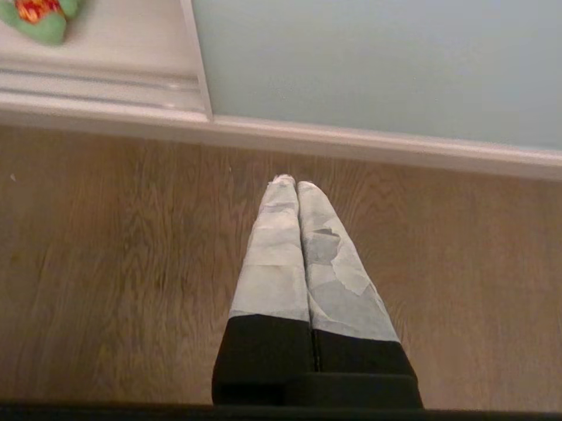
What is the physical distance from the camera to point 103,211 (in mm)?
649

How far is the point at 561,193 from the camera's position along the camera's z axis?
2.443 feet

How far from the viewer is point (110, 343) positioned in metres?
0.59

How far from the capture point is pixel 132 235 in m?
0.64

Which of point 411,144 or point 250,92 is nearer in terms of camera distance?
point 250,92

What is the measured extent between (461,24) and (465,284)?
437mm

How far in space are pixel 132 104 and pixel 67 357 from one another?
0.43 meters

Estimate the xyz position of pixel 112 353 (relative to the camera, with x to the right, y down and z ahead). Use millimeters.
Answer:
(-271, 229, 584)

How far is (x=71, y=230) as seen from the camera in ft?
2.08

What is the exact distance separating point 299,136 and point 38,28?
1.572 ft

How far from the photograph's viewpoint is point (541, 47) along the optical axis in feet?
1.48

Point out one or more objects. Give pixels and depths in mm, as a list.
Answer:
- sliding wardrobe door (408, 64): 489 mm

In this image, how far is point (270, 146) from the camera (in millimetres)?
701

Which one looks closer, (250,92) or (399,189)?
(250,92)

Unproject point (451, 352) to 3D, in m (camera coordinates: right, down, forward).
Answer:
(0.281, 0.238, 0.641)

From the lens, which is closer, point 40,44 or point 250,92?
point 250,92

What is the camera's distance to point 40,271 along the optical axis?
24.02 inches

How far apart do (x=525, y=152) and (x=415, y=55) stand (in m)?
0.32
